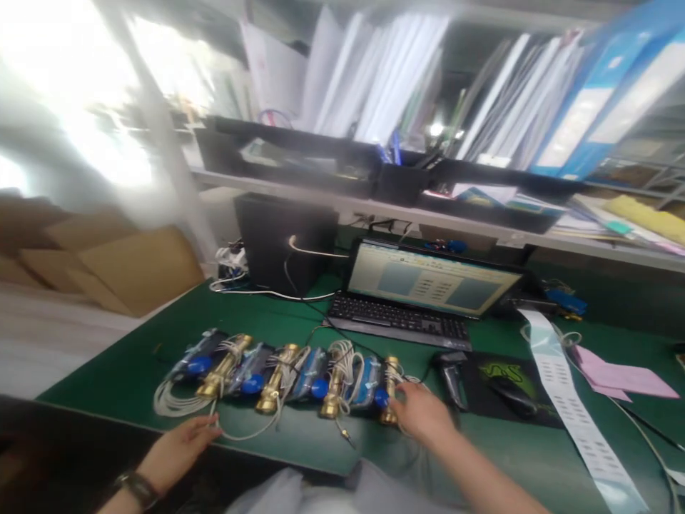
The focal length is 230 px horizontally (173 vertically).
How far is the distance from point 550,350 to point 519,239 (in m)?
0.52

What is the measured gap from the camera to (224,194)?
0.57 m

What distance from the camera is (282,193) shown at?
20.05 inches

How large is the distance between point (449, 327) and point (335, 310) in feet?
1.18

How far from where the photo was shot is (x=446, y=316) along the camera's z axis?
701mm

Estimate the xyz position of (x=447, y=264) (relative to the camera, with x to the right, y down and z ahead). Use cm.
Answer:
(26.7, 2.7, 55.3)

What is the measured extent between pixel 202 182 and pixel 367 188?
1.269 feet

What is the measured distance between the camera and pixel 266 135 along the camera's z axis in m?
0.43

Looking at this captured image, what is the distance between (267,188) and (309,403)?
0.63m

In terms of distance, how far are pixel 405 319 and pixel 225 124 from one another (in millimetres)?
745

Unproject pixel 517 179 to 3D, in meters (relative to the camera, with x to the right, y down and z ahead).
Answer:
(0.341, -0.200, 0.414)

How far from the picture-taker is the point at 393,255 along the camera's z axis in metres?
0.58

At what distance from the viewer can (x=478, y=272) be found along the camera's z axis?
54.2 cm

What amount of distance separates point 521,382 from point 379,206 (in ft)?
2.35

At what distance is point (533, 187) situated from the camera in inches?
16.22

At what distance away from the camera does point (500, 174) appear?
0.42 metres

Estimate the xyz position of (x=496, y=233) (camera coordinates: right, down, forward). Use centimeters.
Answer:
(32.5, -6.5, 45.2)

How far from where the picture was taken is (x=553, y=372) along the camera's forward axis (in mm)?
580
